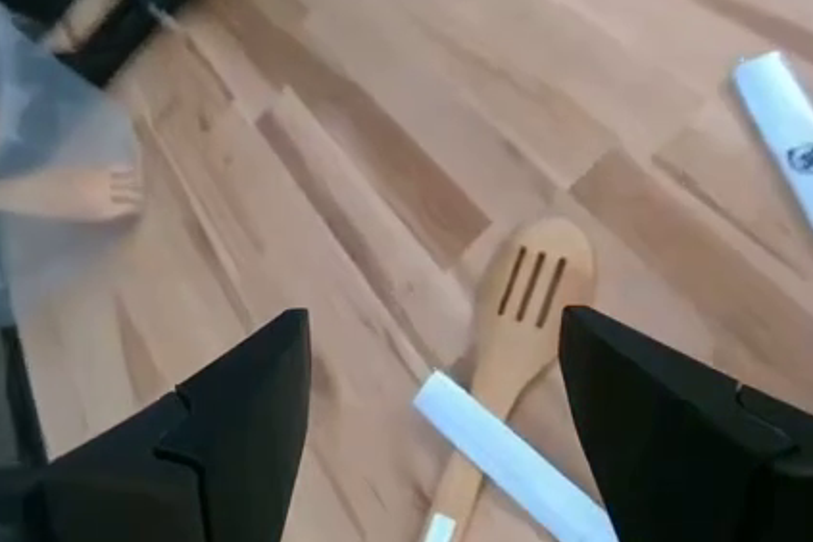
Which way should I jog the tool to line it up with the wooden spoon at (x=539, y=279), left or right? Right
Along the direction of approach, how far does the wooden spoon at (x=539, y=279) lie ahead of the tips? 8.7 inches
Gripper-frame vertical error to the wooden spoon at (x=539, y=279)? Down: 3.9 inches
